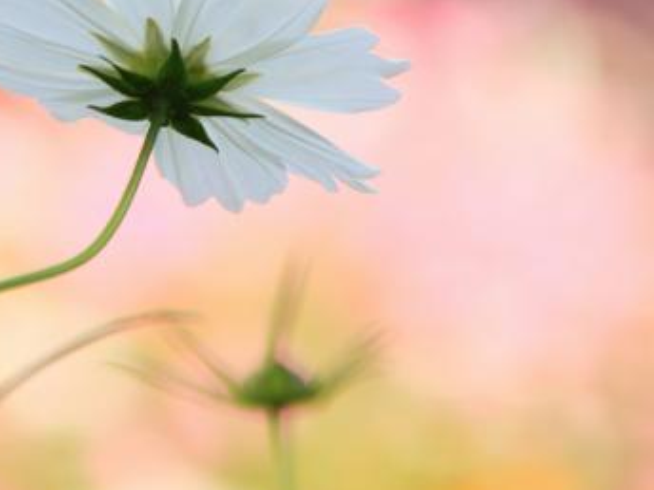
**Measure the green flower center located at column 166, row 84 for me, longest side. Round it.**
At its longest, the green flower center located at column 166, row 84 measures roughly 3 cm.

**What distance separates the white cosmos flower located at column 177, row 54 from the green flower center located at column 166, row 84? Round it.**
As the crow flies, the white cosmos flower located at column 177, row 54 to the green flower center located at column 166, row 84 is 1 cm.

